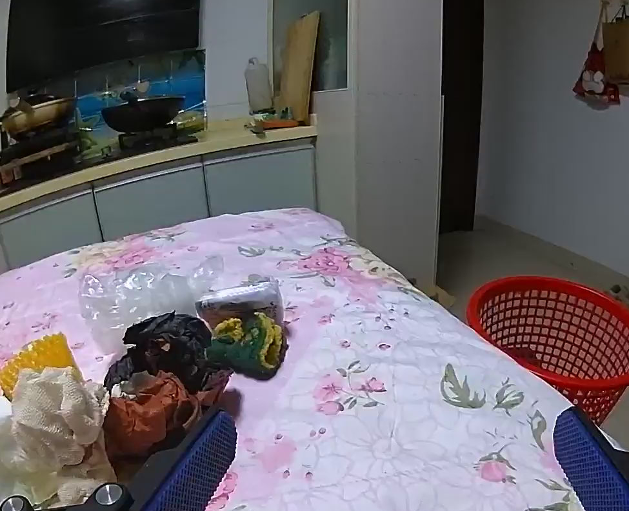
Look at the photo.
[INFO] measured depth of pixel column 540, row 461: 18.2 centimetres
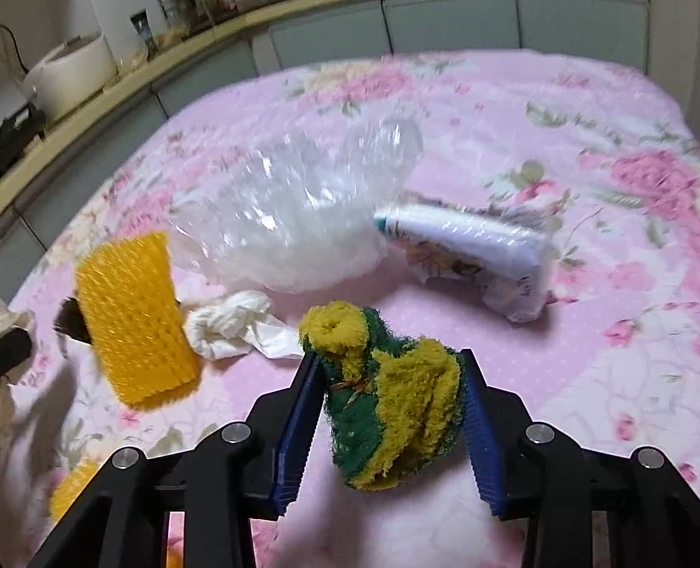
[INFO] measured depth of pixel column 136, row 266: 16.4 centimetres
